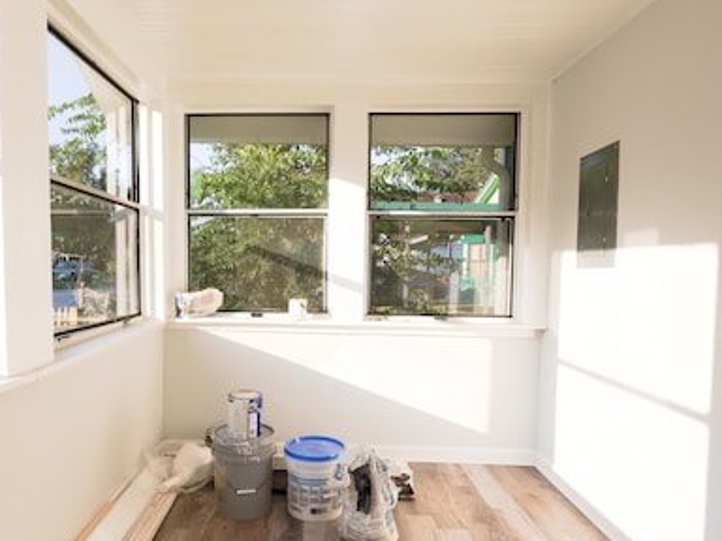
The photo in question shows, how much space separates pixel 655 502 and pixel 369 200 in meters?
2.26

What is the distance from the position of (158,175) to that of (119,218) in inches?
20.7

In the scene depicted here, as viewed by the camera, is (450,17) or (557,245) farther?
(557,245)

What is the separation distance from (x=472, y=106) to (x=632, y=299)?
1663mm

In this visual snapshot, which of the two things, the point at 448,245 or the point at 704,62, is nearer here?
the point at 704,62

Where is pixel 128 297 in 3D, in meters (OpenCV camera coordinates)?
(-1.41, 0.17, 2.94)

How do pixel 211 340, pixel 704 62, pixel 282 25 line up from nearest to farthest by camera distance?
pixel 704 62 → pixel 282 25 → pixel 211 340

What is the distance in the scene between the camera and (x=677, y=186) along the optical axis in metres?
2.31

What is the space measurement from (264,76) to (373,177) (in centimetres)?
98

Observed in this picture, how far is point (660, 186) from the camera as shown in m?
2.42

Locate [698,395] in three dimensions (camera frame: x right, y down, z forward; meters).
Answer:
(1.25, 0.48, 2.13)

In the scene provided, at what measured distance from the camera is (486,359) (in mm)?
3469

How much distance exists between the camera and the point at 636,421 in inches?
98.5

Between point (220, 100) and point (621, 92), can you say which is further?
point (220, 100)

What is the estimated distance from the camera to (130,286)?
2.97 meters

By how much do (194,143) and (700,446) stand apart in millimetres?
3202

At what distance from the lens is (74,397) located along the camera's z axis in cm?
197

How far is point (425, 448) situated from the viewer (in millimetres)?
3440

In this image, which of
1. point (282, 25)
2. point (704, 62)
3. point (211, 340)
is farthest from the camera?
point (211, 340)

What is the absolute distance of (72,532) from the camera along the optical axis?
1927 mm

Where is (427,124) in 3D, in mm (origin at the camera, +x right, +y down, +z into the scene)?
(413, -969, 3634)

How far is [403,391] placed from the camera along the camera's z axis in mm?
3422

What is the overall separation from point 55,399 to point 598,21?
9.94ft
